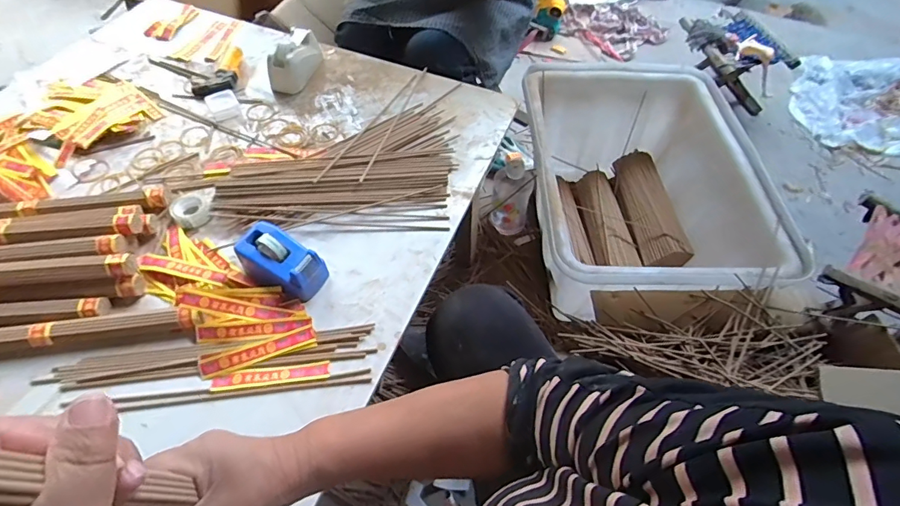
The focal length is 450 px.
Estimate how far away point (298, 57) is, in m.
0.747
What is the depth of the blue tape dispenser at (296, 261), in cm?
54.3
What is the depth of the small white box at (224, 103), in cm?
72.9
